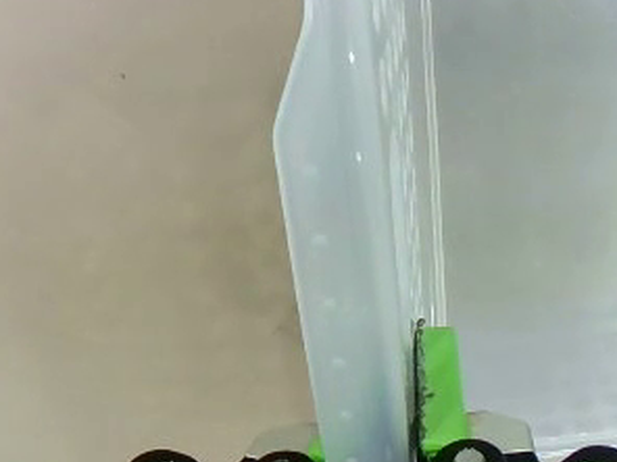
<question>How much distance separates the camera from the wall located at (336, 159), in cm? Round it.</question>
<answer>9 centimeters</answer>
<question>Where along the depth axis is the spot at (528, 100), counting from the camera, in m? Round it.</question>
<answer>0.18 meters</answer>
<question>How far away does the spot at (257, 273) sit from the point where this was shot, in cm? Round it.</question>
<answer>20 centimeters</answer>
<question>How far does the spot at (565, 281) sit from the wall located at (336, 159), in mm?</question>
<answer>130 millimeters</answer>
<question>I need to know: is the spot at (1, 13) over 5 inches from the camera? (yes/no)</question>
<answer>yes</answer>
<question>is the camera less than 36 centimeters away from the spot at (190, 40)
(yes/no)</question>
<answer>yes</answer>
